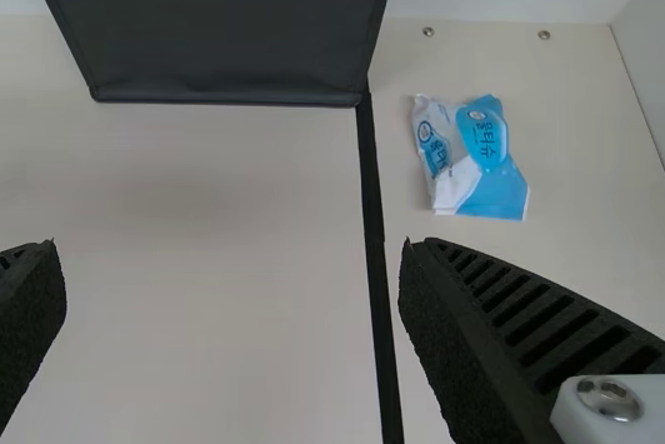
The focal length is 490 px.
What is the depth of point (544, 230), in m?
0.478
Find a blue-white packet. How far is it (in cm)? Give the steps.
Pixel: (473, 178)
Opposite edges: (424, 169), (508, 148)
Size in pixels = √((508 - 424)² + (169 - 148)²) = 87 px
Real size ≈ 7.8 cm
Depth = focal length × real size / size in pixels = 490 × 7.8 / 87 = 43.9 cm
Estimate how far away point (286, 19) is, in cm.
44.1
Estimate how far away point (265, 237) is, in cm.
47.3
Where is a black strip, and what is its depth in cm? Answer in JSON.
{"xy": [375, 279], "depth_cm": 45.6}
